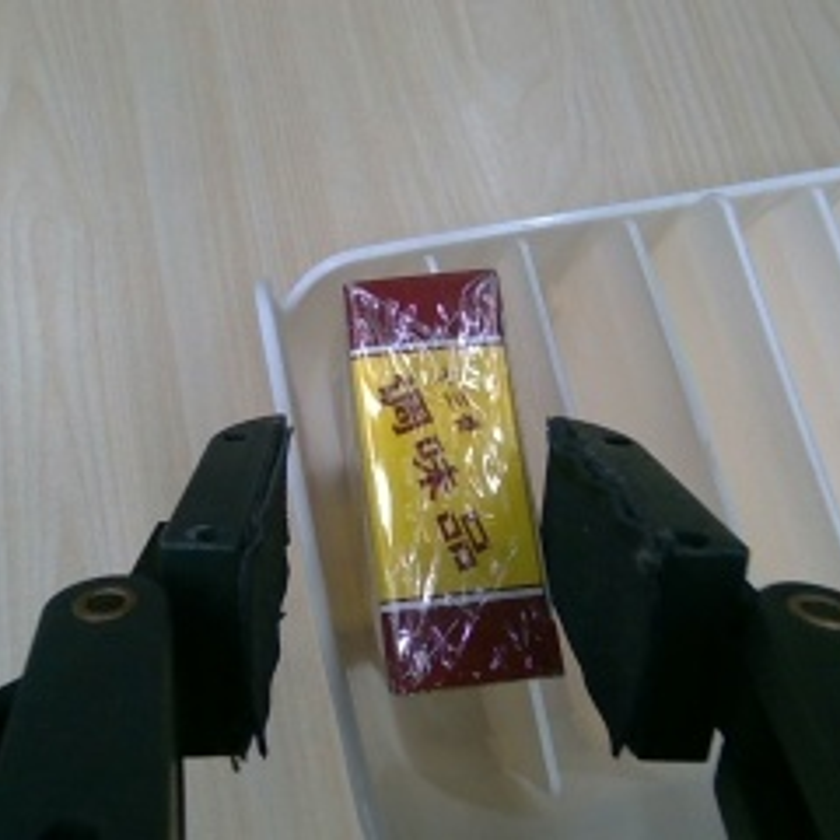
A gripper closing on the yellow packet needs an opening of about 2.5 centimetres.
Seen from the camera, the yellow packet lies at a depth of 12.1 centimetres.
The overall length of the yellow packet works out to 6.8 centimetres.
